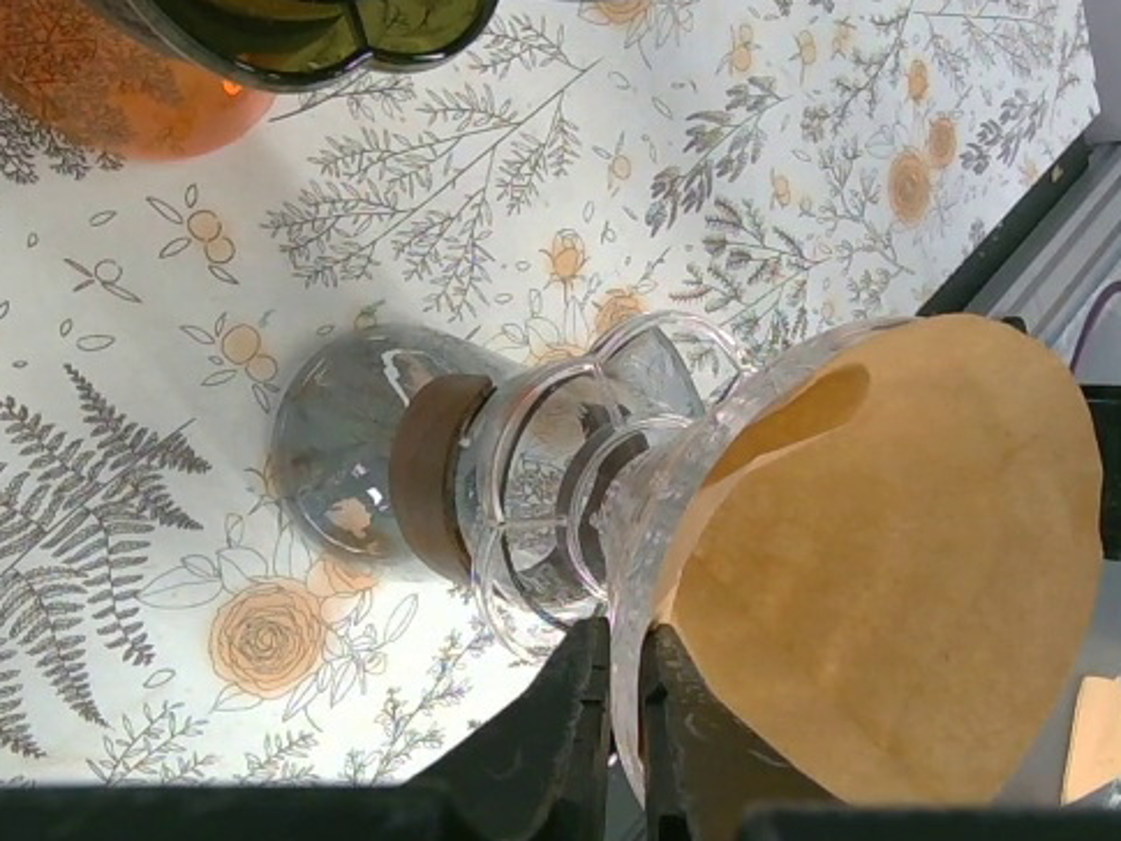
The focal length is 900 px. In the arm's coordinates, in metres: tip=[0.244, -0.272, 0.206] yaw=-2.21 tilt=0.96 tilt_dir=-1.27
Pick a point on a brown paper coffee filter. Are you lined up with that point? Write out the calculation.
Brown paper coffee filter: at (886, 590)
Spot straight below the gripper: (245, 513)
Offset right in the image ≈ 0.073 m
Offset up in the image ≈ -0.001 m
Image right, in the arm's axes = (cos(yaw), sin(yaw)) = (cos(-2.21), sin(-2.21)) = (-0.597, -0.803)
Image up, in the arm's axes = (-sin(yaw), cos(yaw)) = (0.803, -0.597)
Move = offset right * image right + offset up * image up = 0.073 * (-0.597, -0.803) + (-0.001) * (0.803, -0.597) = (-0.044, -0.058) m
Target = tip + move = (0.244, -0.272) + (-0.044, -0.058) = (0.200, -0.330) m
Length of the move = sqrt((-0.044)^2 + (-0.058)^2) = 0.073 m
Lined up (within 0.02 m)? 0.073 >= 0.02, so no
